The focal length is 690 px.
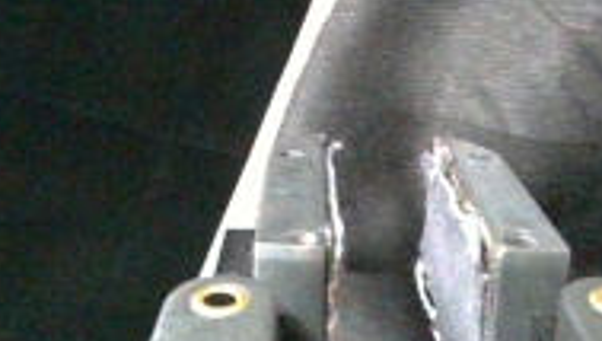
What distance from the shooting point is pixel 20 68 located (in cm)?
117.7

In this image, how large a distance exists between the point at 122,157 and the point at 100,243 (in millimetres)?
204

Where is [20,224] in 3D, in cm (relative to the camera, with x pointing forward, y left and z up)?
(133.5, 53.6, -10.3)

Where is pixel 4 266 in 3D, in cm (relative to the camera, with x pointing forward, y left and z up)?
(136.3, 57.7, -18.6)

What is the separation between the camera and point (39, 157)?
1.281 meters

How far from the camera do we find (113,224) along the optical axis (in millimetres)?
1436

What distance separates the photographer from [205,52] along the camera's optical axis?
1.330 m

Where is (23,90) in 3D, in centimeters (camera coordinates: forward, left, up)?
(119.9, 47.8, 13.8)

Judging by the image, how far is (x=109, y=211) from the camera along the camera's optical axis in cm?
141.5

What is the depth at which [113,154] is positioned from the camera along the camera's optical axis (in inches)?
53.19

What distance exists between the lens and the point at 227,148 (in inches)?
57.97

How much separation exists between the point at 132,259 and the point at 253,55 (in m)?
0.513

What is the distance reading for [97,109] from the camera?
1.286 meters

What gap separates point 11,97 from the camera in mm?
1196
